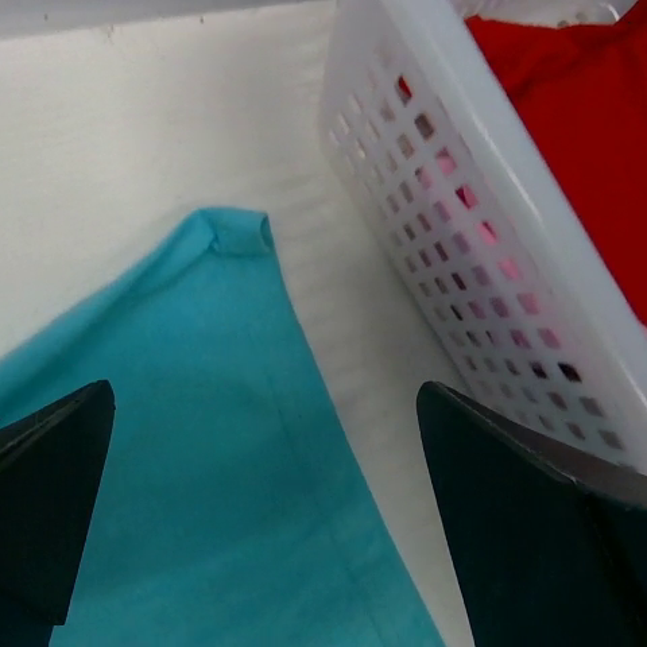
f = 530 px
After spinning the image half a turn, is the white slotted basket near column 430, row 148 on the left-hand side?
=> yes
To get the white slotted basket near column 430, row 148 centred in the shot as soon as possible, should the camera turn right or left?
=> right
